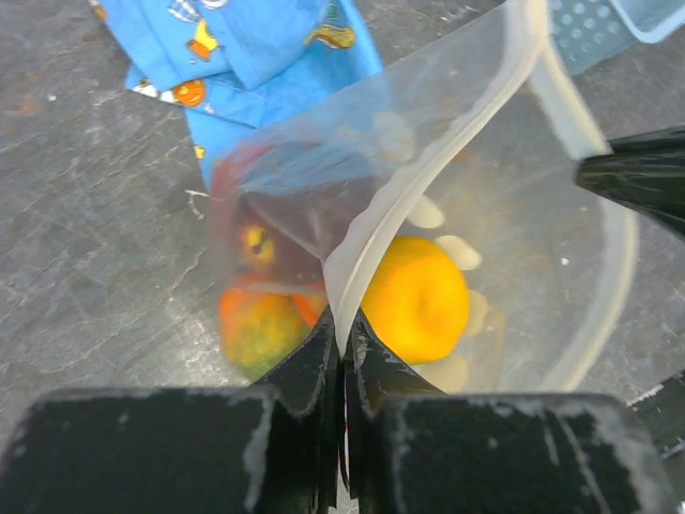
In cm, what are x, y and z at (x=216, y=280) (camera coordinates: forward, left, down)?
(33.4, 10.6, 1.9)

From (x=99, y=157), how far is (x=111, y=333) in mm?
136

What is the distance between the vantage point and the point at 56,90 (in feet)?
1.04

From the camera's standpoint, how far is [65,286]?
12.38 inches

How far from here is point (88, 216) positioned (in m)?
0.32

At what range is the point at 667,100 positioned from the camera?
419 mm

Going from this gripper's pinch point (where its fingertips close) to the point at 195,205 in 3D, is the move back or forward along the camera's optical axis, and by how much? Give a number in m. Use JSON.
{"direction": "forward", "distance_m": 0.184}

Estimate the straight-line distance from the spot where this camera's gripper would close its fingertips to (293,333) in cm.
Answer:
17.5

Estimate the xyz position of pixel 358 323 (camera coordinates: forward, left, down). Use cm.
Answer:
(12.0, -0.3, 1.9)

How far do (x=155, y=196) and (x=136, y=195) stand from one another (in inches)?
0.57

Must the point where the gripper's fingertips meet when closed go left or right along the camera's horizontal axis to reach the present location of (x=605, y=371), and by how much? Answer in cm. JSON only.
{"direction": "right", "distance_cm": 24.7}

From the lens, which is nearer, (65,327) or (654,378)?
(65,327)

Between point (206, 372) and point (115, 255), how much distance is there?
11.5 centimetres

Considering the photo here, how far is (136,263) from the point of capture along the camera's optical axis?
32.4cm

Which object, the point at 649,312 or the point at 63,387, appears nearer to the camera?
the point at 63,387

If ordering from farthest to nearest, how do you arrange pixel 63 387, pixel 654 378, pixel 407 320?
pixel 654 378 → pixel 63 387 → pixel 407 320

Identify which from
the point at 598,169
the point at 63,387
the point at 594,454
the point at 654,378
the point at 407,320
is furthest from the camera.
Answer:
the point at 654,378

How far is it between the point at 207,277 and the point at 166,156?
0.10m

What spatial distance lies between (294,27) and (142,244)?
20.3 cm

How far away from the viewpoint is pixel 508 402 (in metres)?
0.03

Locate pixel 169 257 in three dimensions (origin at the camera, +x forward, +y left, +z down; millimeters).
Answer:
(329, 142, 1)

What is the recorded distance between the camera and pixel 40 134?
315mm

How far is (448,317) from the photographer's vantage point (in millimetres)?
231

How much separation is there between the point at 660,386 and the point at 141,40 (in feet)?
1.81

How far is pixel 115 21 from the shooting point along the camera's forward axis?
1.025 ft

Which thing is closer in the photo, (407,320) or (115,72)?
(407,320)

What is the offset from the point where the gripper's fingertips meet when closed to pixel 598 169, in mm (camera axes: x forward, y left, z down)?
(-5, -89, -49)
